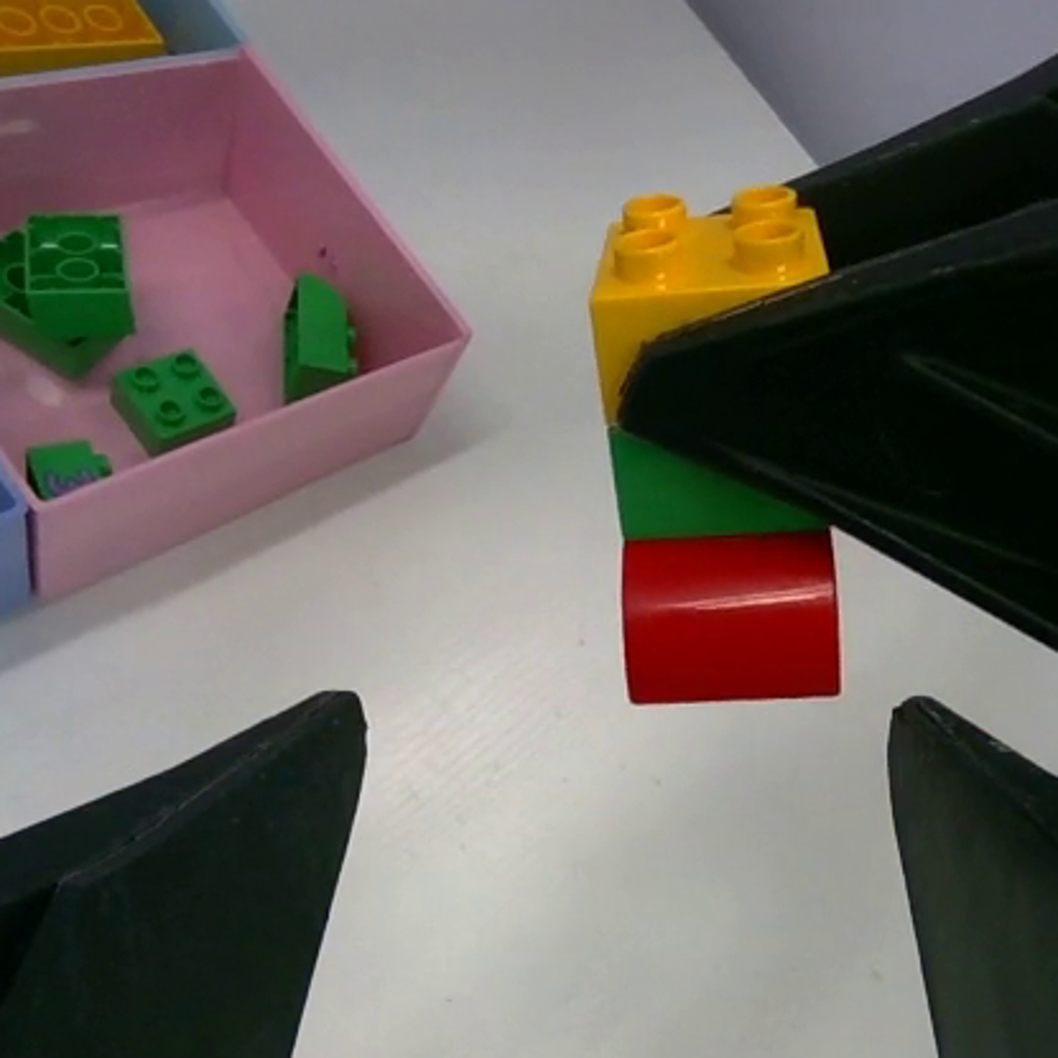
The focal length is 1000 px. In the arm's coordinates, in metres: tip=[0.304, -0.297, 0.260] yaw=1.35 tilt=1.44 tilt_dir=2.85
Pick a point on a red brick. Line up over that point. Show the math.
Red brick: pixel (730, 618)
Going straight down, the gripper lands at: (618, 715)
Error right in the image: about 0.007 m
Error up in the image: about 0.009 m
Image right, in the arm's axes = (cos(yaw), sin(yaw)) = (cos(1.35), sin(1.35)) = (0.219, 0.976)
Image up, in the arm's axes = (-sin(yaw), cos(yaw)) = (-0.976, 0.219)
Move = error right * image right + error up * image up = 0.007 * (0.219, 0.976) + 0.009 * (-0.976, 0.219) = (-0.007, 0.009) m
Target = tip + move = (0.304, -0.297) + (-0.007, 0.009) = (0.297, -0.288) m
Length of the move = sqrt((-0.007)^2 + 0.009^2) = 0.011 m
Lined up to begin with (within 0.02 m)? 0.011 < 0.02, so yes
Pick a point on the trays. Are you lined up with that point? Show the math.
Trays: pixel (230, 472)
Going straight down, the gripper lands at: (618, 715)
Error right in the image: about -0.062 m
Error up in the image: about 0.152 m
Image right, in the arm's axes = (cos(yaw), sin(yaw)) = (cos(1.35), sin(1.35)) = (0.219, 0.976)
Image up, in the arm's axes = (-sin(yaw), cos(yaw)) = (-0.976, 0.219)
Move = error right * image right + error up * image up = -0.062 * (0.219, 0.976) + 0.152 * (-0.976, 0.219) = (-0.162, -0.027) m
Target = tip + move = (0.304, -0.297) + (-0.162, -0.027) = (0.142, -0.324) m
Length of the move = sqrt((-0.162)^2 + (-0.027)^2) = 0.164 m
Lined up (within 0.02 m)? 0.164 >= 0.02, so no
